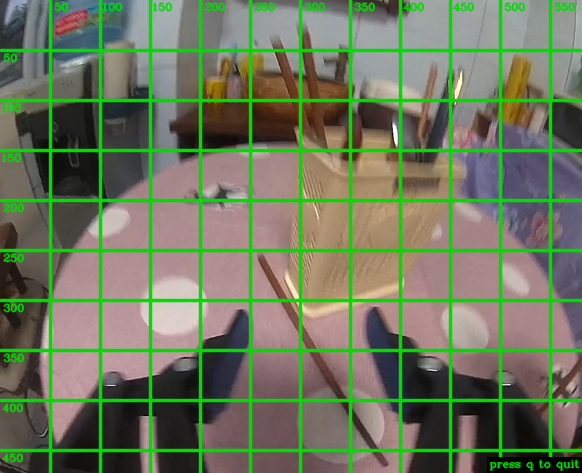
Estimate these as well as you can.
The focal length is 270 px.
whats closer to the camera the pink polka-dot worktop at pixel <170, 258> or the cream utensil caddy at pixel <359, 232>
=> cream utensil caddy
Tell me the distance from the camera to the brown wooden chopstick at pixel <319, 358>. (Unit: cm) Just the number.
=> 21.1
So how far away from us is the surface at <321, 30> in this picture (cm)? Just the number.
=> 87.3
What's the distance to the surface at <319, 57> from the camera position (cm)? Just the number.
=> 95.5
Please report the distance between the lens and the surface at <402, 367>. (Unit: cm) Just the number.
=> 7.3
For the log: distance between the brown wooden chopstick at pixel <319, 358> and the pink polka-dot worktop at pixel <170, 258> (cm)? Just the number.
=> 19.8
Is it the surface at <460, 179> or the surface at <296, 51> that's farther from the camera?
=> surface at <296, 51>
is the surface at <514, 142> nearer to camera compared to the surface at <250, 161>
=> No
